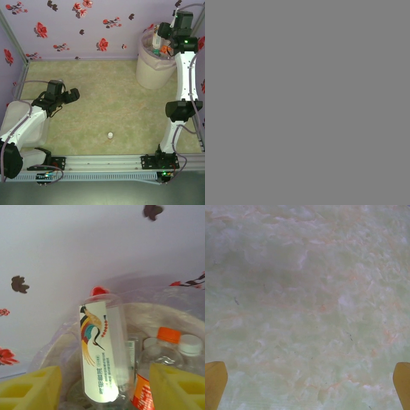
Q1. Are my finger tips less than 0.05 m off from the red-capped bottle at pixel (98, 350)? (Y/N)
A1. N

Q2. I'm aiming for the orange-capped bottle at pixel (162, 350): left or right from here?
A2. right

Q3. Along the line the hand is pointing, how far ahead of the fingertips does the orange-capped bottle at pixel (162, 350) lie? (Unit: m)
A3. 0.117

